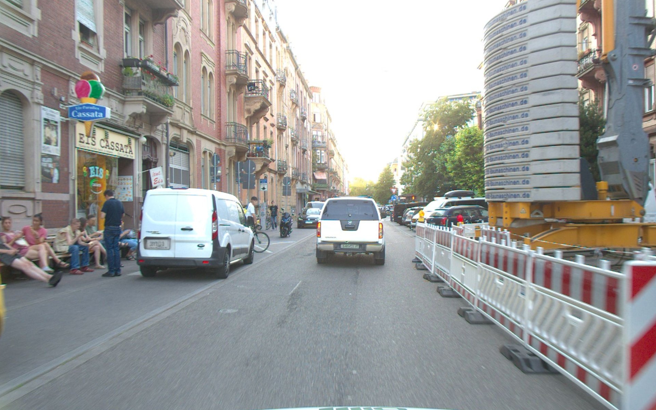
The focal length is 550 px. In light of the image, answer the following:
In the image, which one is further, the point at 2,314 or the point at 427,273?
the point at 427,273

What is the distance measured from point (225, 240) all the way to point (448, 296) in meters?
4.70

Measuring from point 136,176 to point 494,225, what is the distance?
10.9 metres

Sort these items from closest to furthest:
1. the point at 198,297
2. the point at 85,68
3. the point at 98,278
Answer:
the point at 198,297
the point at 98,278
the point at 85,68

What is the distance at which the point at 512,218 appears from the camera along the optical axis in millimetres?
12429

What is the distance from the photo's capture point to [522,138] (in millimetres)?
11815

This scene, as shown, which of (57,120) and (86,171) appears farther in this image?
(86,171)

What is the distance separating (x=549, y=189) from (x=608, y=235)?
8.45 feet

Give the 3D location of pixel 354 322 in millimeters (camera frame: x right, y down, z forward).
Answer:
(362, 1525, 7584)

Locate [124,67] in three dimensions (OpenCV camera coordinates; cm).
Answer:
(-602, -387, 1647)

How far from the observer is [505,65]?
40.1 feet

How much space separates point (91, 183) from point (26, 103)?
5.86m

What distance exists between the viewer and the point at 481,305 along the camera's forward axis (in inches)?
304

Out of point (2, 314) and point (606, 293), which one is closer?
point (606, 293)

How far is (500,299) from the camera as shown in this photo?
687 cm

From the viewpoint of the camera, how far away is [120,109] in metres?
16.3

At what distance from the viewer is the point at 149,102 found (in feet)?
55.1

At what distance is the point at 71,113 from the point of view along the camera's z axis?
515 inches

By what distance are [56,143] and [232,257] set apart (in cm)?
488

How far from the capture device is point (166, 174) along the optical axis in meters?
19.9

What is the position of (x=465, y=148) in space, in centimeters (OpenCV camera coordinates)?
(1195, -471, 4801)

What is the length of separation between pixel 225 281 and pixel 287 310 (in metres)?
3.44

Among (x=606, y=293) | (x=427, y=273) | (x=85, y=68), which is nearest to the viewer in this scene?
(x=606, y=293)
